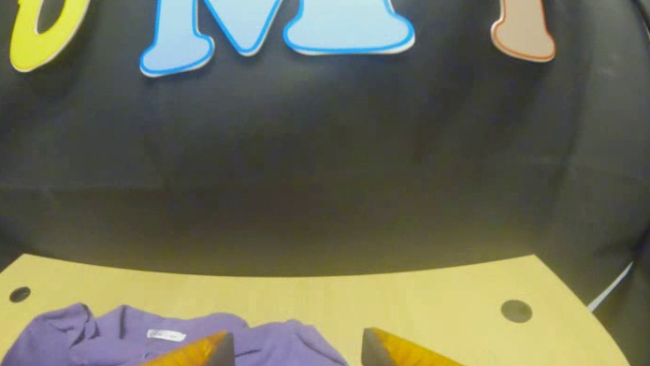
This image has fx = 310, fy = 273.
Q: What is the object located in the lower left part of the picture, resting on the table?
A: It is a purple garment with a white label.
Q: What's the range from the camera to the surface at x=306, y=192 in millimetres?
A: 403 mm
Q: What's nearer the camera in this picture, the light wooden table at x=443, y=314 or the white label at x=165, y=335?
A: the white label
Q: Estimate depth: the surface at x=195, y=124. Answer in millimetres.
A: 368 mm
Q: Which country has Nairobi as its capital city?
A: Nairobi is the capital city of Kenya.
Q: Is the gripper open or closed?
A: The gripper is open, as there is a clear gap between its two fingers.
Q: Estimate the distance that separates the white label at x=165, y=335 and the surface at x=204, y=190. Answer in millimetres.
A: 235 mm
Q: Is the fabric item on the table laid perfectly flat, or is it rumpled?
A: The fabric item is rumpled, with visible creases and folds.
